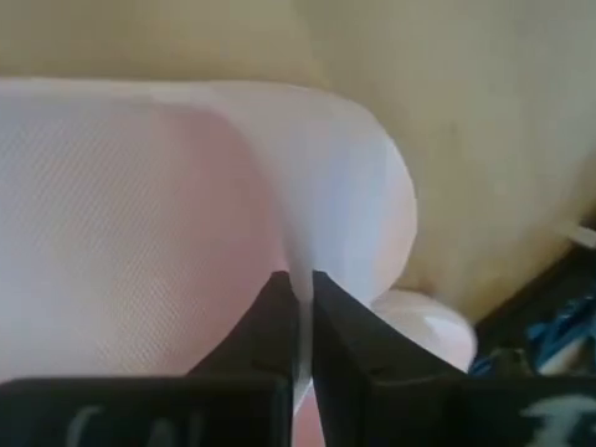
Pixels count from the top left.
Checking the spot at (175, 209) against the spot at (472, 200), the farther from the camera turns out to be the spot at (472, 200).
In the real scene, the spot at (472, 200) and the spot at (222, 265) are separated by 6in, point to point.
The picture puts the spot at (217, 104) at a depth of 6in.
Ranking the spot at (222, 265) and the spot at (56, 199) by depth, the farther comes out as the spot at (222, 265).
In this photo, of the spot at (584, 246) and the spot at (577, 395), the more distant one is the spot at (584, 246).
The straight-line distance between the spot at (175, 209) and the spot at (577, 395) is 5in.
